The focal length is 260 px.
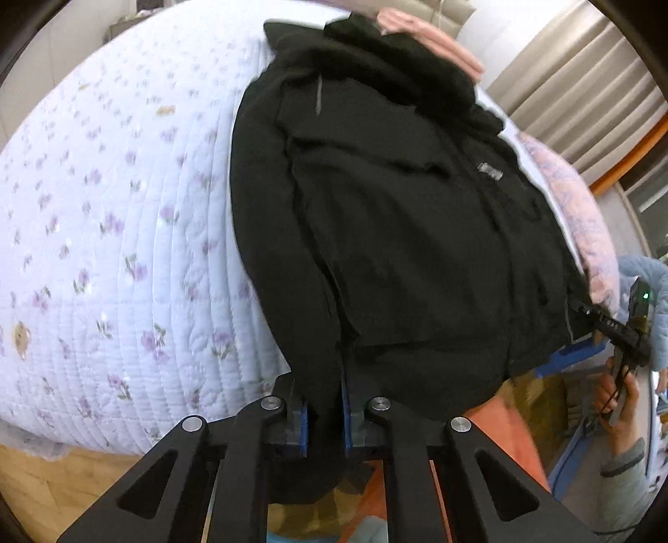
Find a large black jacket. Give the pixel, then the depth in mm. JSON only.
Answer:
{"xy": [400, 217], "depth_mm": 147}

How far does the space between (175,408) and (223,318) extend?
0.06 m

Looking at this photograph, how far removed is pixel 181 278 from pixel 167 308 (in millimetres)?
19

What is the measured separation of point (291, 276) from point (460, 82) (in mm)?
345

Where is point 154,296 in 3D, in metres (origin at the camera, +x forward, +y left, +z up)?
(0.117, 0.096, -0.007)

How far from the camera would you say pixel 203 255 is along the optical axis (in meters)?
0.14

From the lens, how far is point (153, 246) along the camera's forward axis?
125mm

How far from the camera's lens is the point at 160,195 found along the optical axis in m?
0.14

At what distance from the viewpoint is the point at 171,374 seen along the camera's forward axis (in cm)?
10.7

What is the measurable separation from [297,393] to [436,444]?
5.1 cm

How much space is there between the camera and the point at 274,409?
0.07m

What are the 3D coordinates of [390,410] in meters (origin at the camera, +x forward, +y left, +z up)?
(0.074, -0.019, -0.041)

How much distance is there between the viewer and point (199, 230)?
5.48 inches

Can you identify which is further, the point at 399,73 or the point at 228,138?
the point at 399,73

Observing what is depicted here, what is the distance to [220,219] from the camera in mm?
147

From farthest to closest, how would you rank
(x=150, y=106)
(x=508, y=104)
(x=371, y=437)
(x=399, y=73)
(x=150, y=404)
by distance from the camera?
(x=508, y=104) → (x=399, y=73) → (x=150, y=106) → (x=150, y=404) → (x=371, y=437)

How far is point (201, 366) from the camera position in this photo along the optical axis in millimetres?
115

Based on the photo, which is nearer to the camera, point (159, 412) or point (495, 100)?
point (159, 412)

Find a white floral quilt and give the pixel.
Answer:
(104,233)
